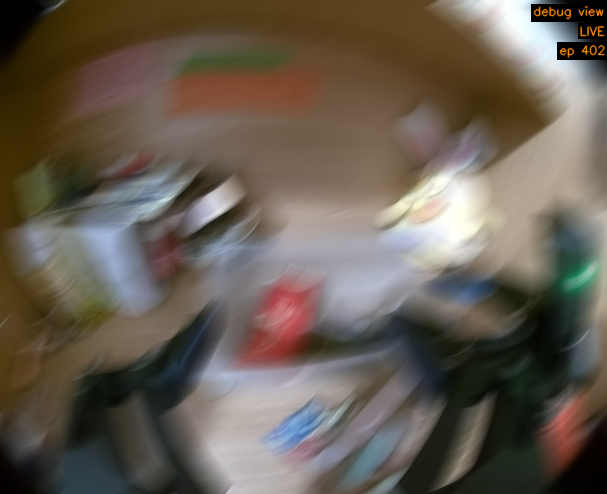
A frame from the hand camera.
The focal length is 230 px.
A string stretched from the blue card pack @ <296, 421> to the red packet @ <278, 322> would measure 4 inches.
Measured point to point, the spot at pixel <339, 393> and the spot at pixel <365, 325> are 3 inches apart.
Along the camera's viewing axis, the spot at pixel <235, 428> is 7 inches out.
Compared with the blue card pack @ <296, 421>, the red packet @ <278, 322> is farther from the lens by 3 inches.
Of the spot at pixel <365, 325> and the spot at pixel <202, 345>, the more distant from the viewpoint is the spot at pixel <365, 325>.
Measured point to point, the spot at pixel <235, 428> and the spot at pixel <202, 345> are 6 inches apart.
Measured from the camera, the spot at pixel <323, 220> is 17 inches away.
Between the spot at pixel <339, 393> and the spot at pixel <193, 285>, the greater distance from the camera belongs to the spot at pixel <193, 285>.
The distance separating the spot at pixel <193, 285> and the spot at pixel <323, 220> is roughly 10 inches.
